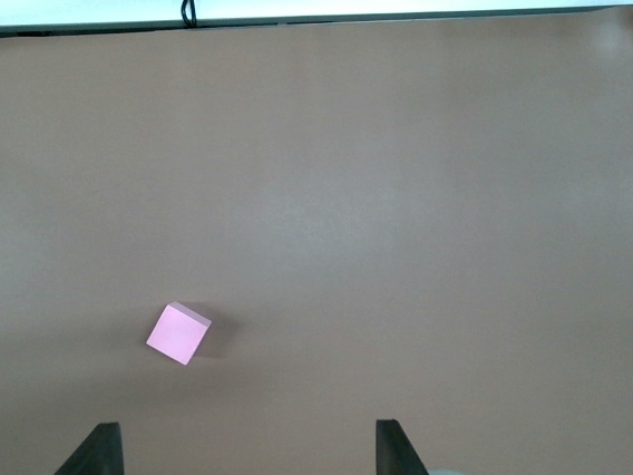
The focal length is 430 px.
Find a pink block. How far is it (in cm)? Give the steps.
Position in the image: (178, 333)
Edge pixels: (166, 355), (191, 310)
Size in pixels = sqrt((191 - 166)^2 + (355 - 310)^2) = 51 px
Physical size ≈ 6.8 cm
Depth = focal length * physical size / size in pixels = 430 * 6.8 / 51 = 57.3 cm
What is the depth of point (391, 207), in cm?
65.2
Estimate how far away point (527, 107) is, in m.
0.657
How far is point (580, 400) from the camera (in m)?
0.671
